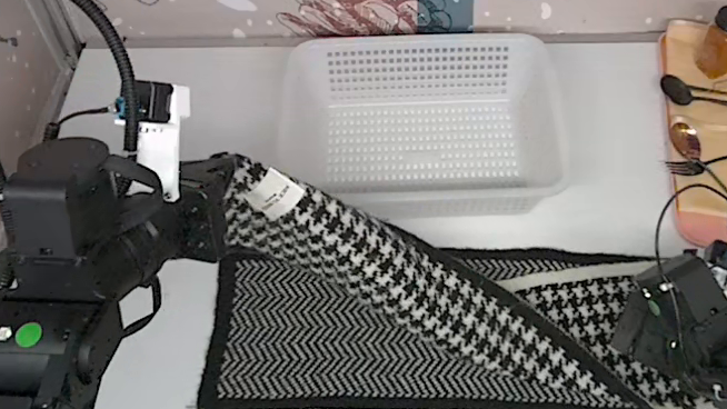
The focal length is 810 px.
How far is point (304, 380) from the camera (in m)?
0.89
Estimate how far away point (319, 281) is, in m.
0.84
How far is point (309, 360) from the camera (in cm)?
90.4
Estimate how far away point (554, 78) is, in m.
1.06
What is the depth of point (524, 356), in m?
0.87
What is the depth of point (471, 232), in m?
1.01
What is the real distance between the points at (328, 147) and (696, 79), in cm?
53.9
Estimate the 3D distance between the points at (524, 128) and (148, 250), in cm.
64.0
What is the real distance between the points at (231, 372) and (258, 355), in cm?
3.4
